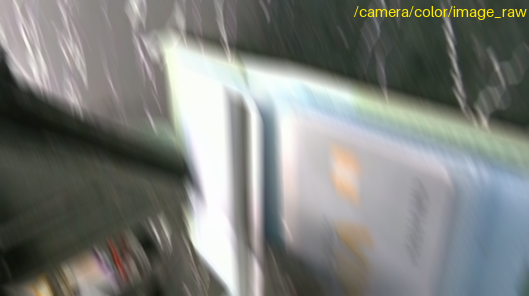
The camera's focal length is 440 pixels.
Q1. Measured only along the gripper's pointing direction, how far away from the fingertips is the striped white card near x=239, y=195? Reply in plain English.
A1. That'd be 1.5 cm.

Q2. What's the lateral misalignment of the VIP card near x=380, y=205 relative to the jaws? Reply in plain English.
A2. Best guess: 3.9 cm right.

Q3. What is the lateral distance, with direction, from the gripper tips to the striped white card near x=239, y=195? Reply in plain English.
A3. Estimate: 0.7 cm right.

